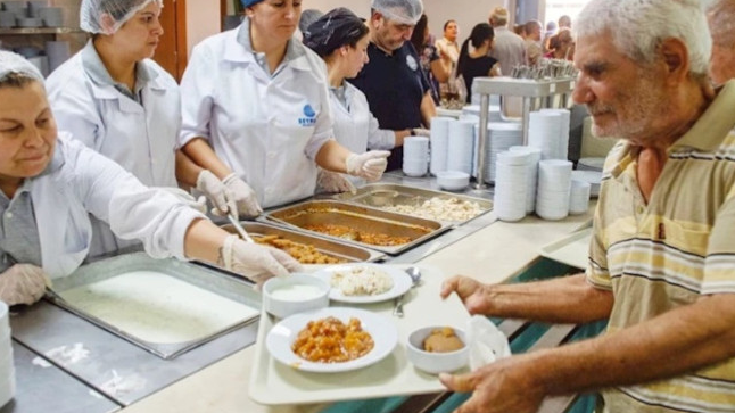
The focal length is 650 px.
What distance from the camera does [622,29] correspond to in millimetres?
1110

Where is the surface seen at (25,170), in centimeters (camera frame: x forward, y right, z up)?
(147, -77, 8)

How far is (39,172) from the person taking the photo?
4.91 ft

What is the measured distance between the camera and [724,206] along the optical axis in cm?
109

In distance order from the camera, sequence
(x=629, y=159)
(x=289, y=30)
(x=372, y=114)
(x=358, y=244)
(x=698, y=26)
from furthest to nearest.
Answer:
(x=372, y=114)
(x=289, y=30)
(x=358, y=244)
(x=629, y=159)
(x=698, y=26)

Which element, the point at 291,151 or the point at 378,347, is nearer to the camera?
the point at 378,347

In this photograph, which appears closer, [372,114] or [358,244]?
[358,244]

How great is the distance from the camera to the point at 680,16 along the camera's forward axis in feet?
3.58

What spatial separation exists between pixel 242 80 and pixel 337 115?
628 mm

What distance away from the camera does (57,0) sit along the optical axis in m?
6.83

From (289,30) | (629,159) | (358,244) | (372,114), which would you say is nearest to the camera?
(629,159)

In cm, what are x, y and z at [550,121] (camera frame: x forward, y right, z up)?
(254, 70, 33)

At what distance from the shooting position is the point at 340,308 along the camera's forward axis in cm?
138

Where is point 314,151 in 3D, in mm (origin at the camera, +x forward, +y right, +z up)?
(2607, -211, 218)

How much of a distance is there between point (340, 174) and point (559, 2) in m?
9.78

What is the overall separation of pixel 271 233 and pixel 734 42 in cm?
190

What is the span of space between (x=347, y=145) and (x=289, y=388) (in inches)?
78.1

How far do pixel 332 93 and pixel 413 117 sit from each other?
741mm

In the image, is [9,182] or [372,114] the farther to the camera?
[372,114]

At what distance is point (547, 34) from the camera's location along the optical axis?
11001 mm

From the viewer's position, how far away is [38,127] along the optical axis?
1457 mm

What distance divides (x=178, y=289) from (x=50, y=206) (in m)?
0.37

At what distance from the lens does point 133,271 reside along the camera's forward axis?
70.4 inches
